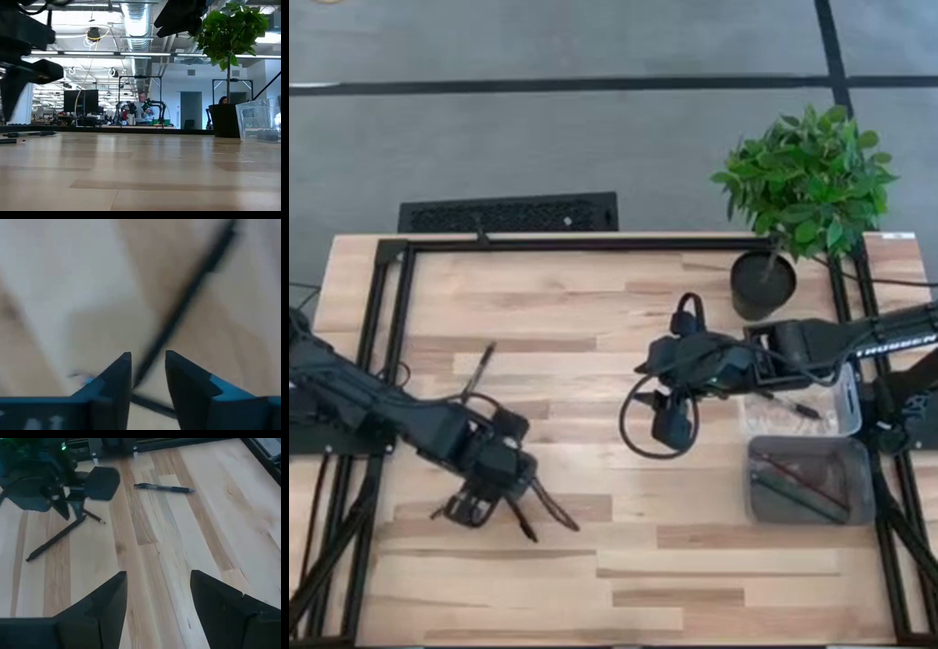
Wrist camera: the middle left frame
(1) Less than 100 mm from the camera: is that where the dark pen seen at (176, 315) is?
Solution: No.
(2) distance from camera to the point at (132, 344) (mm)? Digits only.
Solution: 148
(3) which of the point at (186, 401) and the point at (192, 307) does the camera see from farther away
Solution: point at (192, 307)
(4) I want to know how far the point at (186, 401) is from the dark pen seen at (176, 315). Report lengths in mm. Digits only.
Solution: 80
(5) Distance from the point at (192, 307) to the point at (244, 372) (mm)? Digits only.
Solution: 69
(6) Estimate the camera's range to the point at (244, 372). Report lengths in mm. Digits only.
Solution: 157
